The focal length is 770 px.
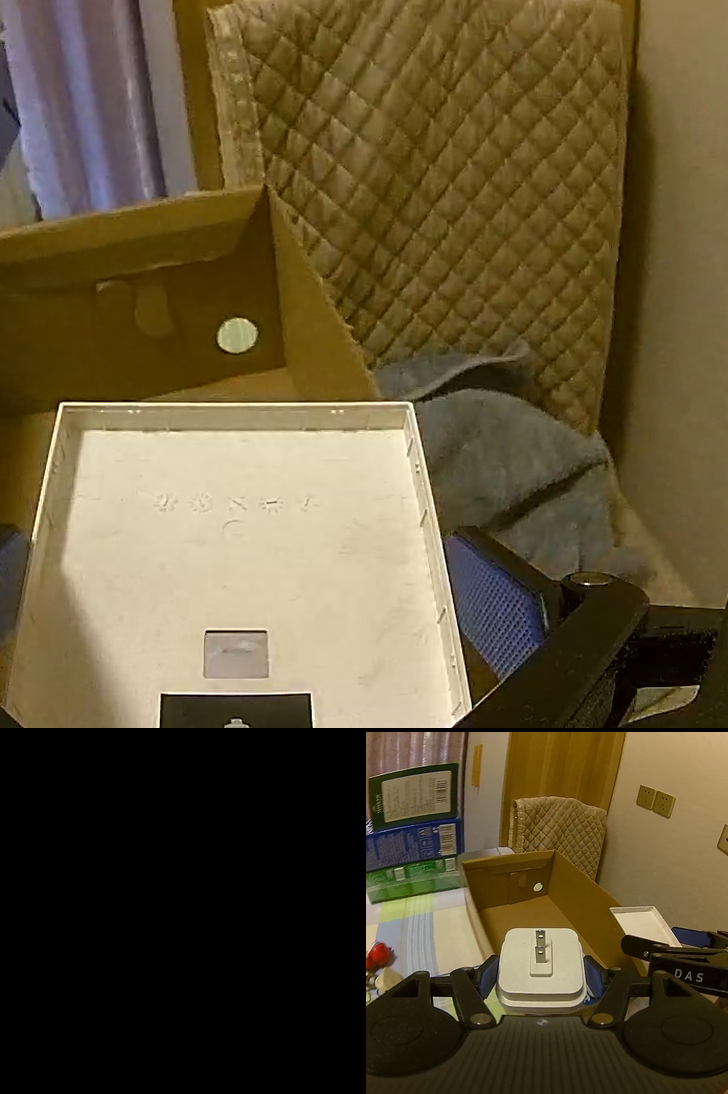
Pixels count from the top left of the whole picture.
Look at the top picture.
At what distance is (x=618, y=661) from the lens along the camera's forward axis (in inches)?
3.19

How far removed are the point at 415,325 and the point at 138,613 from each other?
0.68 meters

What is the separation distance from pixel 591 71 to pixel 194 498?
704mm

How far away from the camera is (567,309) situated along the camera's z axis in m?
0.84

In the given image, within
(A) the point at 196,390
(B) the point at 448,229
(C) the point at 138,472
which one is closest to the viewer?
(C) the point at 138,472

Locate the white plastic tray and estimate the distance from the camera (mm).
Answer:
(239,565), 144 mm

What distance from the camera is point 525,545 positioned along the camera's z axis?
70.2cm

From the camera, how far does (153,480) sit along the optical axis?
156mm

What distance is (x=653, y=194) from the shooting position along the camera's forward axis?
0.85 meters

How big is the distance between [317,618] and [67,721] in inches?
1.92

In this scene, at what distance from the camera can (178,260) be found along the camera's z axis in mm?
437

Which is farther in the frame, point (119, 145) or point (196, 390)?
point (119, 145)

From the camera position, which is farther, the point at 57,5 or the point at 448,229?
the point at 57,5

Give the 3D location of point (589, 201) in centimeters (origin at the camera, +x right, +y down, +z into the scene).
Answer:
(24.0, -16.6, 78.8)

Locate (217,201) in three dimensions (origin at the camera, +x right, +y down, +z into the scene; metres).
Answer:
(-0.081, -0.091, 0.428)

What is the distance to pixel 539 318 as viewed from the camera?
83.6 cm

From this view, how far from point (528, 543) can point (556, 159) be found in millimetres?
374

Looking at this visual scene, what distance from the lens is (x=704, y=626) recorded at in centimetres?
8.7
